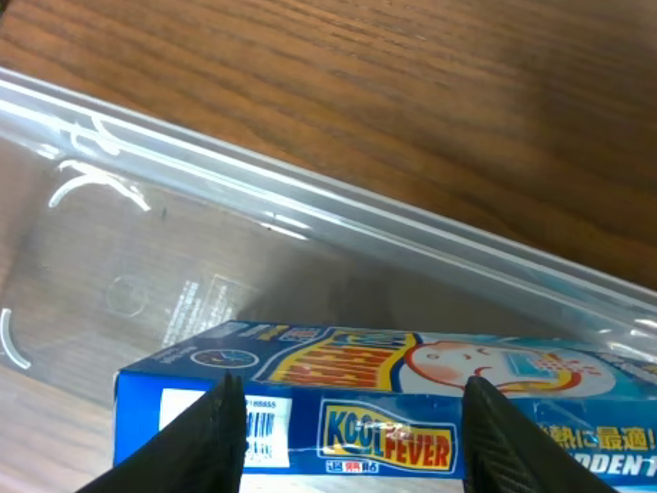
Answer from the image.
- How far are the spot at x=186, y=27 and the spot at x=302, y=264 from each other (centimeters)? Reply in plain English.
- Straight-line distance, the spot at x=186, y=27 to the spot at x=302, y=264: 14.1 cm.
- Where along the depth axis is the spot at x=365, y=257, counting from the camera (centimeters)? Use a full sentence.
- From the lens, the spot at x=365, y=257 is about 23.0 cm away.
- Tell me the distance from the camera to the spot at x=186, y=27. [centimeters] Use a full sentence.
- In camera coordinates, the spot at x=186, y=27 has a depth of 24.9 cm.
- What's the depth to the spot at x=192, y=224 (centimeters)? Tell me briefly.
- The depth of the spot at x=192, y=224 is 23.7 cm.
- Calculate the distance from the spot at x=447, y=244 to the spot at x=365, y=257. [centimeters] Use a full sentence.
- A string stretched from the spot at x=447, y=244 to the spot at x=365, y=257 would measure 4.1 cm.
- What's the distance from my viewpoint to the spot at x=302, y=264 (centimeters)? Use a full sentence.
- The distance between the lens and the spot at x=302, y=264 is 23.1 cm.
